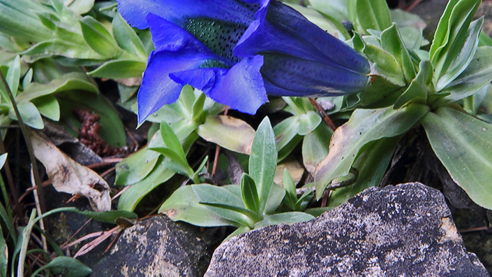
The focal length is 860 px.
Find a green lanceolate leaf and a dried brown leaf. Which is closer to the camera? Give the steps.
Green lanceolate leaf: at (489, 162), depth ≈ 17.7 cm
Dried brown leaf: at (70, 173), depth ≈ 20.9 cm
Comparison: 17.7 < 20.9
Answer: green lanceolate leaf
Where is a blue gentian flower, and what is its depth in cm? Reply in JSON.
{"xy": [233, 31], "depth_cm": 16.6}
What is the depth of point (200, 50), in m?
0.162
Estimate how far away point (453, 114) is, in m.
0.186
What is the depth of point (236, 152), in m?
0.207
